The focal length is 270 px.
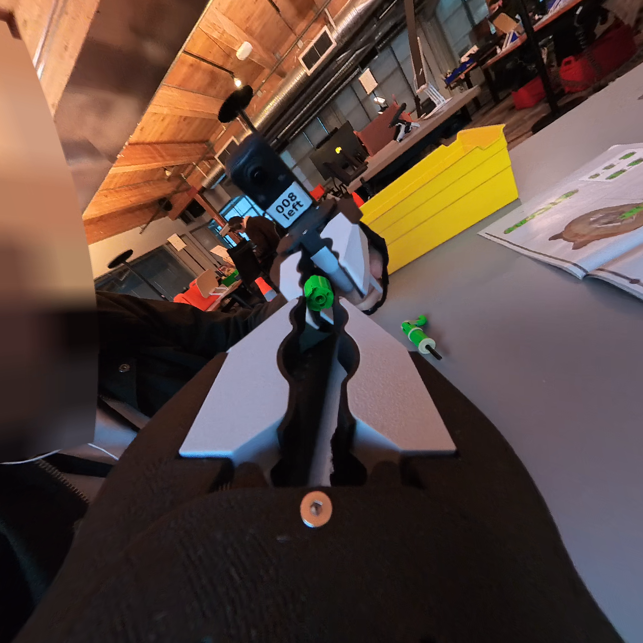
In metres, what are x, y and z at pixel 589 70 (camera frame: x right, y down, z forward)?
(2.415, -2.264, 2.433)

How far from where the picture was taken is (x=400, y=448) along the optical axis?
0.064 meters

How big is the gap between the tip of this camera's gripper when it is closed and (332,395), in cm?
20.5

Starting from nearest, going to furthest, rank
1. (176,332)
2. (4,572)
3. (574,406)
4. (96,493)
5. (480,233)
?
1. (574,406)
2. (4,572)
3. (96,493)
4. (480,233)
5. (176,332)

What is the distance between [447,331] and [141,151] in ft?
19.696

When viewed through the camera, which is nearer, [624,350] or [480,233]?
[624,350]

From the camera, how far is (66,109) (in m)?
2.626

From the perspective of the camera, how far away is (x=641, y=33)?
2.664 meters

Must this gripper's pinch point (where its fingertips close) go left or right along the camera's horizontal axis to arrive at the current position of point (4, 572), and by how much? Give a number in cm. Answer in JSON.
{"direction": "left", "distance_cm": 24.4}

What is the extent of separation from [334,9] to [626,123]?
6997 millimetres

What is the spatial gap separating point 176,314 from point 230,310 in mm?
2907

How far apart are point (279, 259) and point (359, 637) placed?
24.4 cm

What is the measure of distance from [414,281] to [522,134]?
3595 mm

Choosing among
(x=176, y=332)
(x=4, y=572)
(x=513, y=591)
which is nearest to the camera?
(x=513, y=591)

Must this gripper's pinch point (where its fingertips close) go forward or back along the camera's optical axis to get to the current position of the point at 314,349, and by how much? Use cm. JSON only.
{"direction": "forward", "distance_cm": 25.4}

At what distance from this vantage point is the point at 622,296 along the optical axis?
196 millimetres

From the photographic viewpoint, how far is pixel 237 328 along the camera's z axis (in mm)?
473

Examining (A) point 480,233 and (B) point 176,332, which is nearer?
(A) point 480,233

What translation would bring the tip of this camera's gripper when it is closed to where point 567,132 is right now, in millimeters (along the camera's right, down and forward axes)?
(418, -306, 303)

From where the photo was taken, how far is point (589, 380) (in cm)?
17.0

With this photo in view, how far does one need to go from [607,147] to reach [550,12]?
342.8cm

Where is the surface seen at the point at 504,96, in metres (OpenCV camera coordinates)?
(2.979, -3.666, 4.391)

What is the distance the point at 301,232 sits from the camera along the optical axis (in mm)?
248

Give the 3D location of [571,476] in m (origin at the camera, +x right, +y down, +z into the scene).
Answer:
(0.132, 0.082, 0.143)

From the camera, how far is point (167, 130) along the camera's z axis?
15.568 feet

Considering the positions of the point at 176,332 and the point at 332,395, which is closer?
the point at 332,395

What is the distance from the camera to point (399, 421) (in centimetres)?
7.1
